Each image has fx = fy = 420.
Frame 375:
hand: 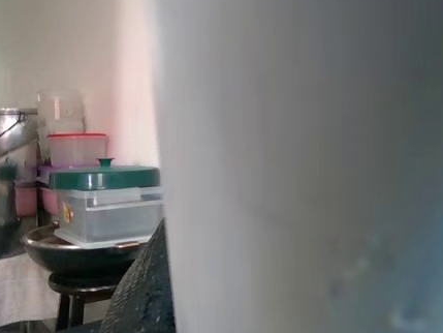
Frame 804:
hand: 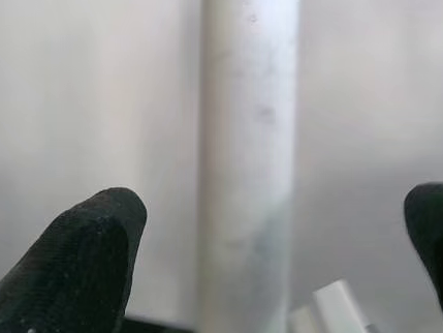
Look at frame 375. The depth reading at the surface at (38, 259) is 110.2 cm.
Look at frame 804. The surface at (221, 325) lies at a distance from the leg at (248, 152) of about 3.7 cm.
